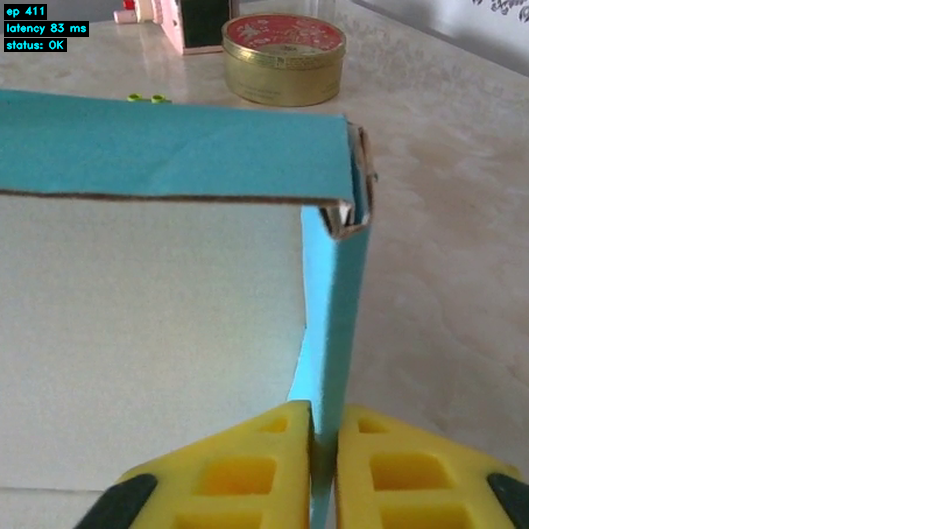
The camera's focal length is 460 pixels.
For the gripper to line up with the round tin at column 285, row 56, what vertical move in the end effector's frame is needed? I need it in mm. up: 58 millimetres
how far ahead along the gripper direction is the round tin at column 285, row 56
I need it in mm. 289 millimetres
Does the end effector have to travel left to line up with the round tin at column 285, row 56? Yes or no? yes
